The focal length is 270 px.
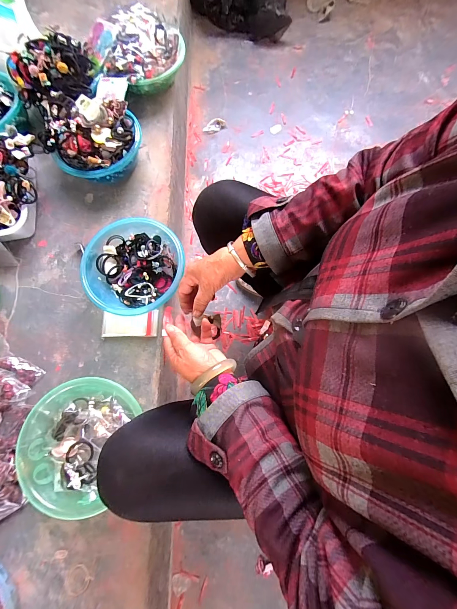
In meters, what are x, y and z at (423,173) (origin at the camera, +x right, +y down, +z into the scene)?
(0.144, -0.097, 0.196)

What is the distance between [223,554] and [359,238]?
0.819 meters

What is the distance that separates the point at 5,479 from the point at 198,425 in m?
0.467

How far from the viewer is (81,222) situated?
71.0 centimetres

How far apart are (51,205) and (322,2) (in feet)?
4.677

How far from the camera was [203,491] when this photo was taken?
13.31 inches

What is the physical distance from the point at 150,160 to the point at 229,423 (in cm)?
73.2

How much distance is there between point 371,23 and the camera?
1087 millimetres

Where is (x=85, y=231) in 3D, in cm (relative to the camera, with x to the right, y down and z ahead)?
(-37.1, -19.0, 70.2)

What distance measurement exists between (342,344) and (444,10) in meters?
1.766

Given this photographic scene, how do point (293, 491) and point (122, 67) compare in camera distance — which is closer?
point (293, 491)

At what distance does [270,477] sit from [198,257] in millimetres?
707

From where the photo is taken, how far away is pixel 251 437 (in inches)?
11.95

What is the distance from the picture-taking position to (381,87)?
1035mm

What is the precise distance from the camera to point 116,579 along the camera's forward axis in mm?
504

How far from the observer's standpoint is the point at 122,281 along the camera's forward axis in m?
0.639

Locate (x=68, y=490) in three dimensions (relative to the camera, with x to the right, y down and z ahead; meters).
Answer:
(-0.297, 0.345, 0.502)

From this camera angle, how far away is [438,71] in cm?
102.6

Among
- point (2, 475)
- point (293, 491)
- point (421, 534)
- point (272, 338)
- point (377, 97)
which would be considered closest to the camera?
point (421, 534)

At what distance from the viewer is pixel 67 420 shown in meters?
0.531

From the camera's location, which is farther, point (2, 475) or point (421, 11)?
point (421, 11)

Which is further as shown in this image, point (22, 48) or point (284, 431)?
point (22, 48)

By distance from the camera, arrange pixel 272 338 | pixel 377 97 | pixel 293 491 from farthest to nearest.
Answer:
1. pixel 377 97
2. pixel 272 338
3. pixel 293 491
